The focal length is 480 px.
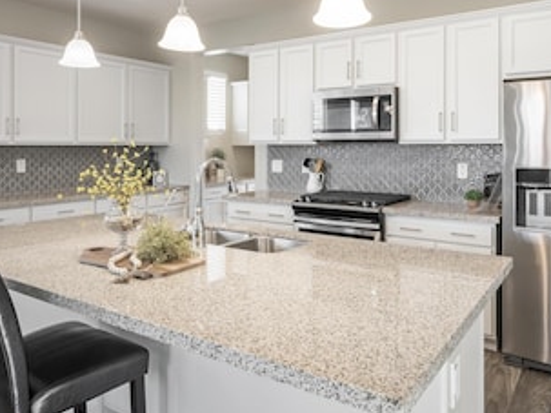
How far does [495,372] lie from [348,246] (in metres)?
1.50

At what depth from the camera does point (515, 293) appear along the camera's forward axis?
3.02m

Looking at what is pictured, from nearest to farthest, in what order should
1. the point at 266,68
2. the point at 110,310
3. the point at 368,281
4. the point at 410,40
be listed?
the point at 110,310 < the point at 368,281 < the point at 410,40 < the point at 266,68

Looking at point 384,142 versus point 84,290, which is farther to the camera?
point 384,142

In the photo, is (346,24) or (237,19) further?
(237,19)

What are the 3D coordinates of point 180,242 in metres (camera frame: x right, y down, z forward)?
(-0.37, 0.13, 1.94)

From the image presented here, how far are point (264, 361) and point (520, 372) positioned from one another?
2.55 m

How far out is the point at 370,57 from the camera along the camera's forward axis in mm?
3839

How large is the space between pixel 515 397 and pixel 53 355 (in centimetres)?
237

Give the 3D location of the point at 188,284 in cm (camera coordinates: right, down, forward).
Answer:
(-29, 25, 168)

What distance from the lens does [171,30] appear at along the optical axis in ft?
6.62

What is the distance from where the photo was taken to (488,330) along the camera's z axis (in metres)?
3.35

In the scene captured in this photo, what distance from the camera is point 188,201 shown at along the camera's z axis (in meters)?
5.40

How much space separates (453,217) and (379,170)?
107 centimetres

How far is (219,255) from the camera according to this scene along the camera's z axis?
2110 millimetres

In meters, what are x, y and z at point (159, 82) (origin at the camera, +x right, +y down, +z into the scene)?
(-1.33, -1.44, 5.42)

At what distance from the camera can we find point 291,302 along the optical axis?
4.86ft

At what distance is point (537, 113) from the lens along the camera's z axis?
2.82 m

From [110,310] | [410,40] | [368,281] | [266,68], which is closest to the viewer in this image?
[110,310]

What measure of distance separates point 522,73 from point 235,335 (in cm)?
295

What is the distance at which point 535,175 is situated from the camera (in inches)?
115

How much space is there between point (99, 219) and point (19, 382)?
5.80 feet

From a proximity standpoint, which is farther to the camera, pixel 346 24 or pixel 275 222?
pixel 275 222
